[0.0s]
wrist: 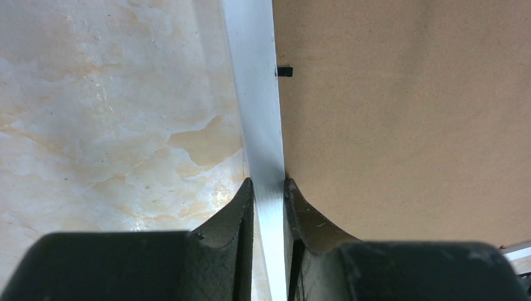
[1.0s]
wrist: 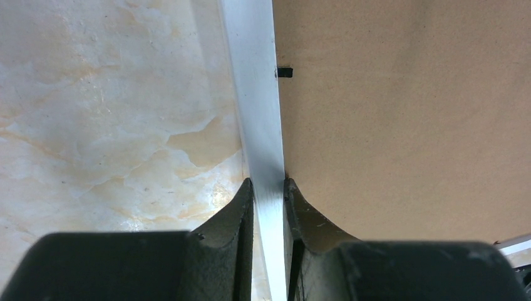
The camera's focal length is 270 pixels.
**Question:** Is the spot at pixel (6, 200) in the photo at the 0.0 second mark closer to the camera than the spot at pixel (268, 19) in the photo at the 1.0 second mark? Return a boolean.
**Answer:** false

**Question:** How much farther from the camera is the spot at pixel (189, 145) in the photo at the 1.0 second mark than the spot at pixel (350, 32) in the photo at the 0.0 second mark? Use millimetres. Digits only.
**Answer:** 24

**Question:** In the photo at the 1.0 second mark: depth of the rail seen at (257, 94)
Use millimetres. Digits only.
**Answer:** 133

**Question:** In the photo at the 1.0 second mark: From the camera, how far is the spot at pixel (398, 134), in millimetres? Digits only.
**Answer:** 157

